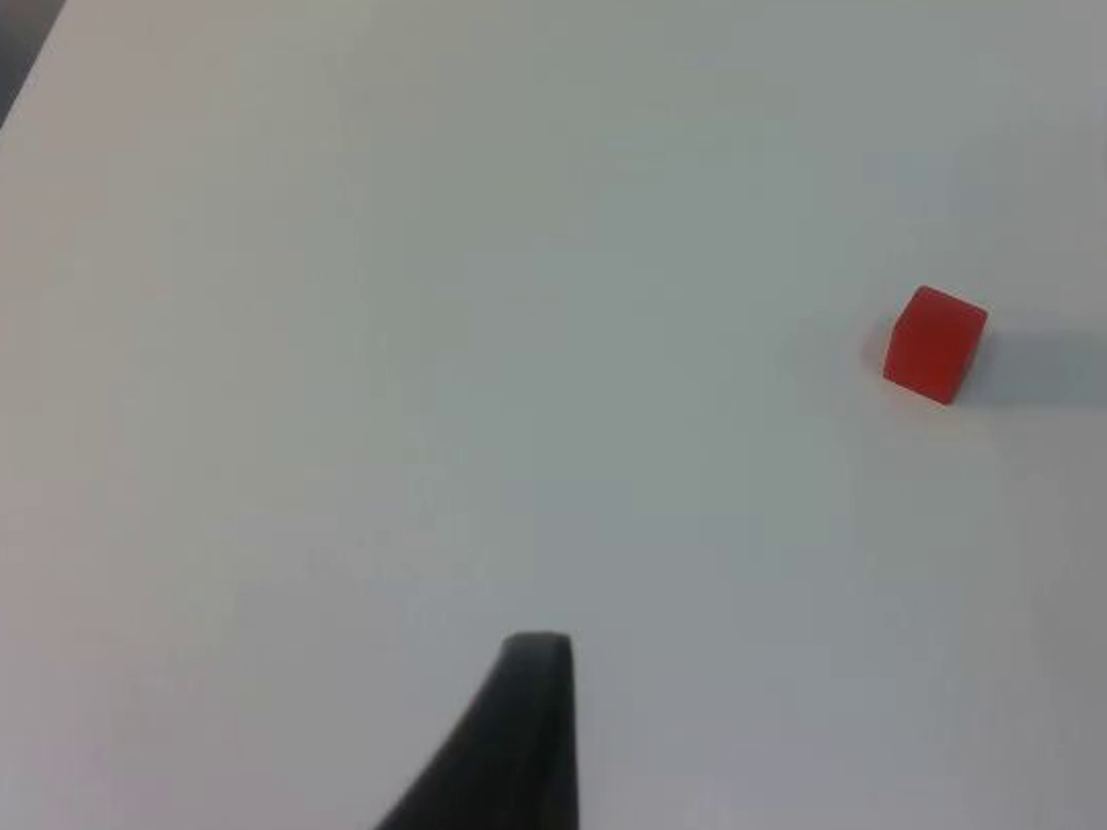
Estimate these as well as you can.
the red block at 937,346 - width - 0.033 meters
